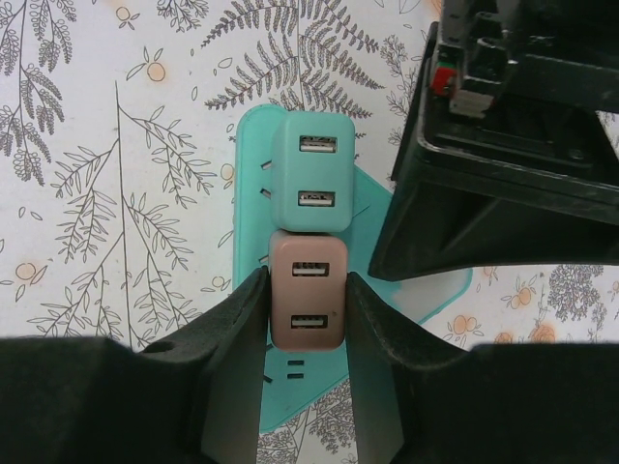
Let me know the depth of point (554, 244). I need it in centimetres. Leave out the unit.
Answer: 12.2
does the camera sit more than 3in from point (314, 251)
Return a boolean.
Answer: true
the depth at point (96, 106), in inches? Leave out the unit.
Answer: 6.7
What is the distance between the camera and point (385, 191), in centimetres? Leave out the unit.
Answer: 18.2
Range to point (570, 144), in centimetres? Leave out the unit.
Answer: 9.9
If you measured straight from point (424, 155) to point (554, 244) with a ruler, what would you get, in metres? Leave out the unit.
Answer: 0.062
